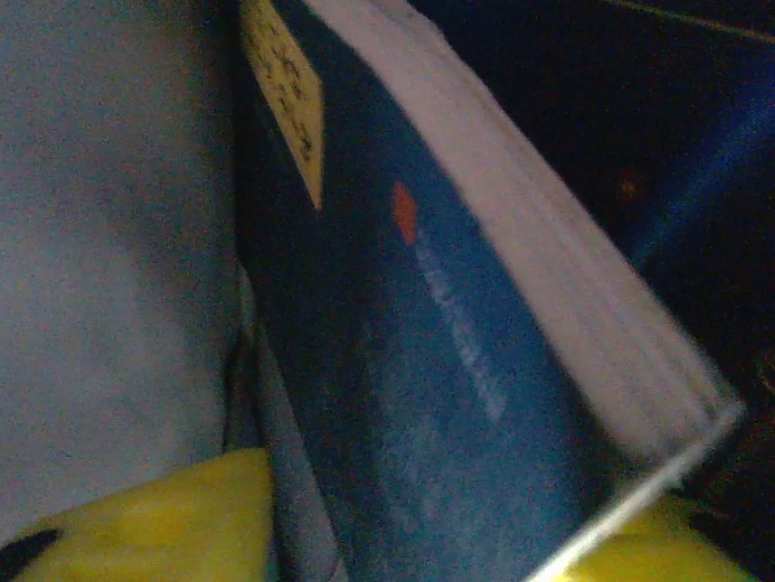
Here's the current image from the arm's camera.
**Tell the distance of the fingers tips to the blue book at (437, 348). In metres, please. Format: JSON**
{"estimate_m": 0.035}

